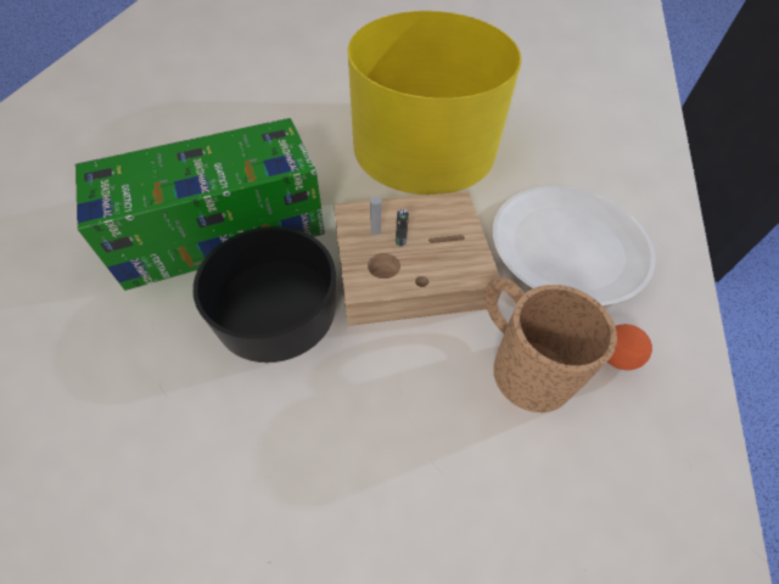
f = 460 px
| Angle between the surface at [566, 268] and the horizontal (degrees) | 0 |
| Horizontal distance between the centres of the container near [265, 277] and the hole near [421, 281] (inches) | 5 |
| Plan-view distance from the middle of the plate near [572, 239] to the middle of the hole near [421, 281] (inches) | 7 |
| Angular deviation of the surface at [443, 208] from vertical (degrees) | 90 |
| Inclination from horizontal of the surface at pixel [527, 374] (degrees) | 89 |
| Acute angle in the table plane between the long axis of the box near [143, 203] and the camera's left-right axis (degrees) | 23 |
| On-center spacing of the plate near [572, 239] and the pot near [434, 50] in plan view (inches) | 9 |
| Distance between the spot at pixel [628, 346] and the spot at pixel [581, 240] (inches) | 6 |
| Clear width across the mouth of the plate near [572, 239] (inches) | 6 |
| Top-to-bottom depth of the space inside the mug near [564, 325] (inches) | 3 |
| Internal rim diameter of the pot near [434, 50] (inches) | 7 |
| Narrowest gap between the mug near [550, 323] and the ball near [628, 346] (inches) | 1 |
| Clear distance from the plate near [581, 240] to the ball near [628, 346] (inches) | 1 |
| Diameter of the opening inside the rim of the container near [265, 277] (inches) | 4 |
